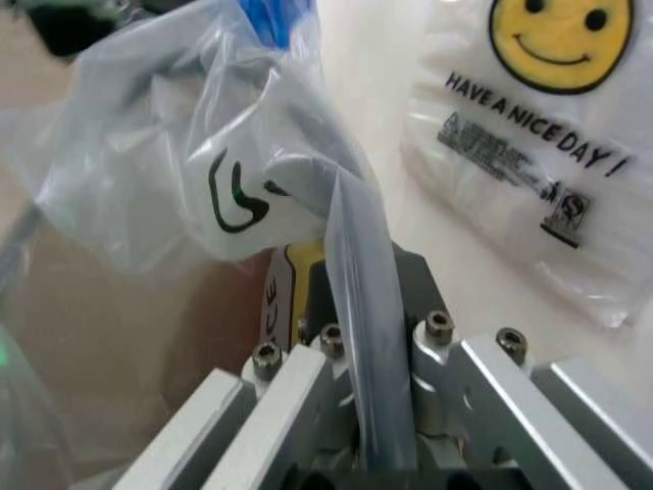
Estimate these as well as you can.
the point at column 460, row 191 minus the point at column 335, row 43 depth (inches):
-7.6
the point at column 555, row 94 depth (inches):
12.9
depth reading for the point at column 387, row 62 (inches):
20.9
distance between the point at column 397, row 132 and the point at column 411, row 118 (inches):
2.3
